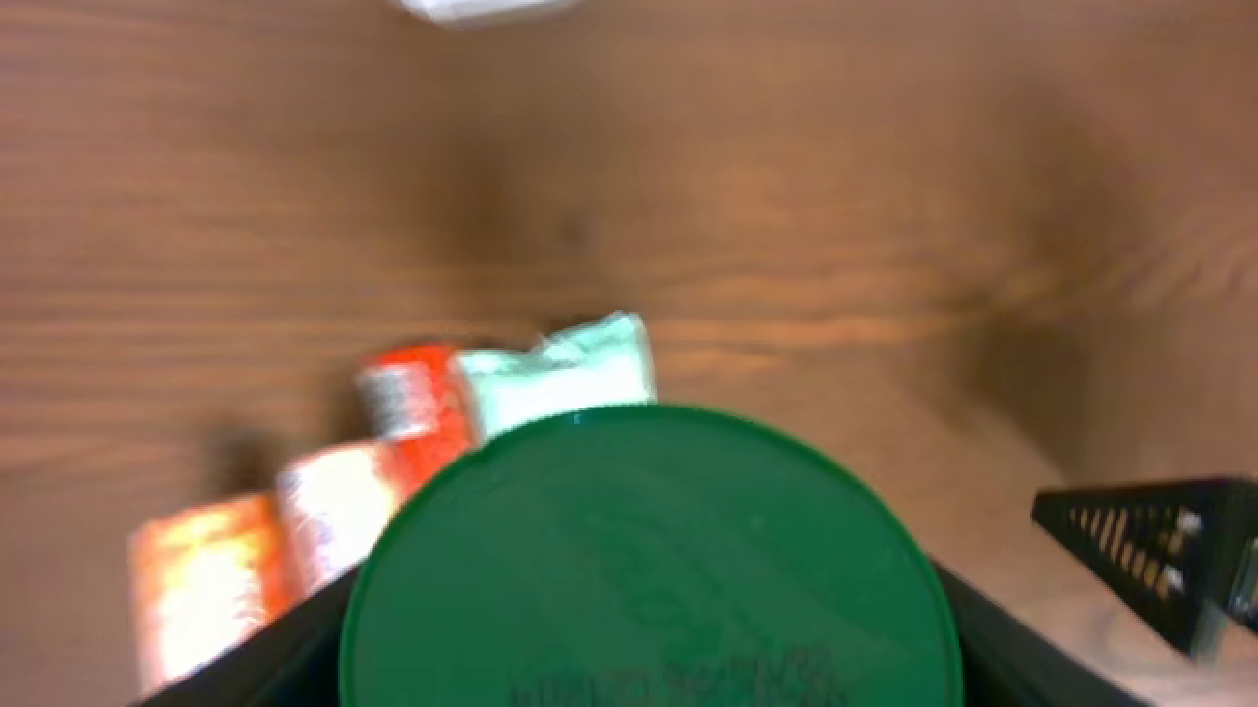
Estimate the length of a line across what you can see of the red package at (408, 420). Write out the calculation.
Actual span: about 3.8 cm
Opposite edges: (376, 431), (461, 404)
Span in pixels = sqrt((461 - 376)^2 + (431 - 404)^2) = 89 px
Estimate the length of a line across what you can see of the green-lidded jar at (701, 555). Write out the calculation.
Actual span: about 6.0 cm
Opposite edges: (372, 555), (922, 555)
Span in pixels = 922 - 372 = 550 px
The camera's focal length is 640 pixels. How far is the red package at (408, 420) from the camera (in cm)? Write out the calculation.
Depth = focal length * actual span / span in pixels = 640 * 3.8 / 89 = 27.3 cm
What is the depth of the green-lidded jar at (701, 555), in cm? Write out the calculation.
Depth = focal length * actual span / span in pixels = 640 * 6.0 / 550 = 7.0 cm
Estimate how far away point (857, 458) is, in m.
0.351
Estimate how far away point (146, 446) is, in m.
0.265
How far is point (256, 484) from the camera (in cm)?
27.4
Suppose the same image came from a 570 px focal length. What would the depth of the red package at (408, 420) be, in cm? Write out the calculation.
Depth = focal length * actual span / span in pixels = 570 * 3.8 / 89 = 24.3 cm
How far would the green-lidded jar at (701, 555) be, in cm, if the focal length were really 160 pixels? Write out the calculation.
Depth = focal length * actual span / span in pixels = 160 * 6.0 / 550 = 1.7 cm
